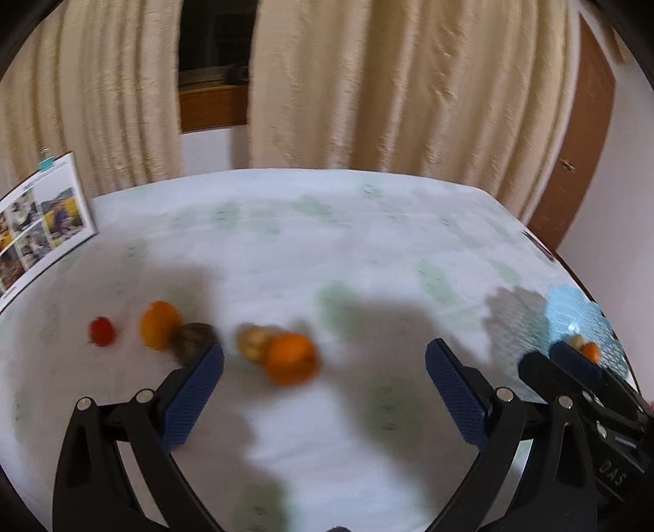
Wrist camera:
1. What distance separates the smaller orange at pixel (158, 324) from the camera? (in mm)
About 163 millimeters from the camera.
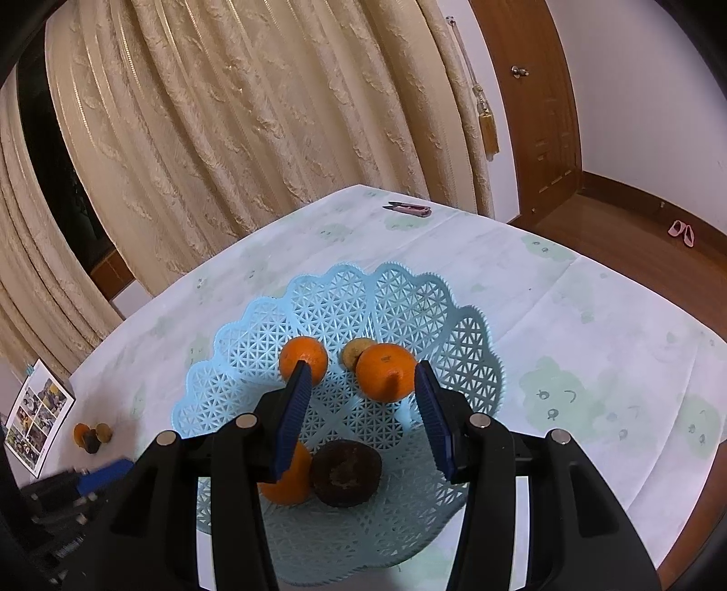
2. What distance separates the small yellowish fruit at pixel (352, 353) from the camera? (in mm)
About 192 millimeters from the camera.
